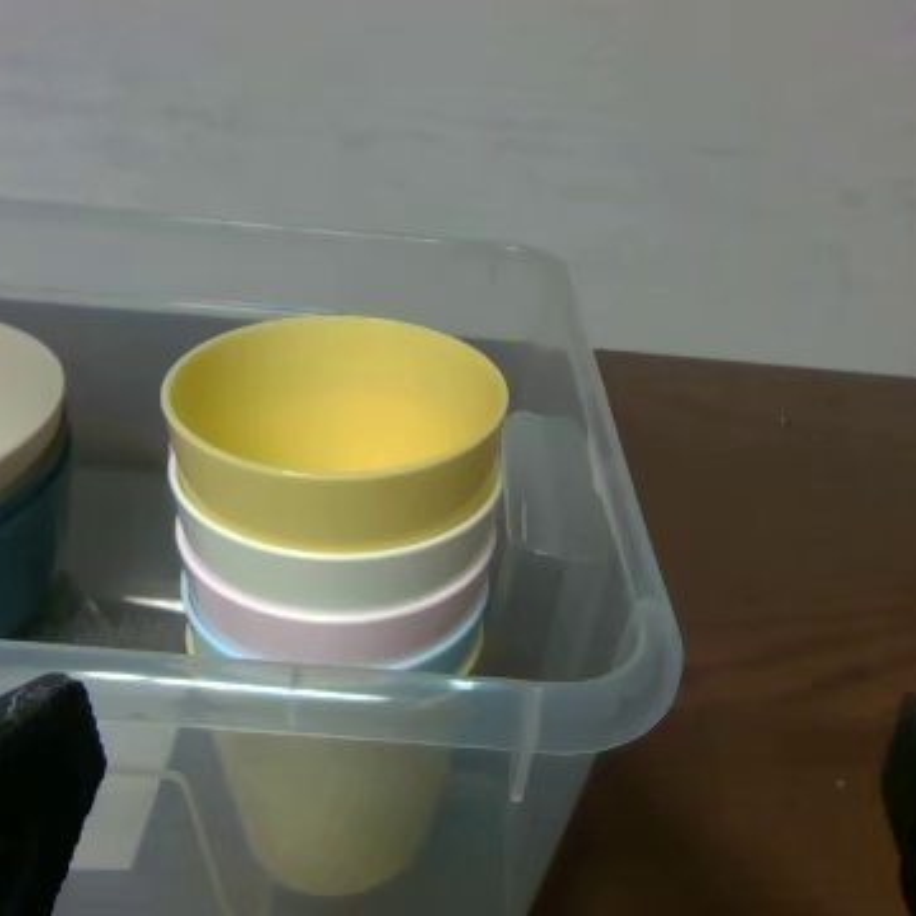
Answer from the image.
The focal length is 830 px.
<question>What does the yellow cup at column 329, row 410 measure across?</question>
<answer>0.066 metres</answer>
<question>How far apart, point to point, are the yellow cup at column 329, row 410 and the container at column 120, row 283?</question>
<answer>0.210 metres</answer>
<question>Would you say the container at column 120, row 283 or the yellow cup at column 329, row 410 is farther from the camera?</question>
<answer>The container</answer>
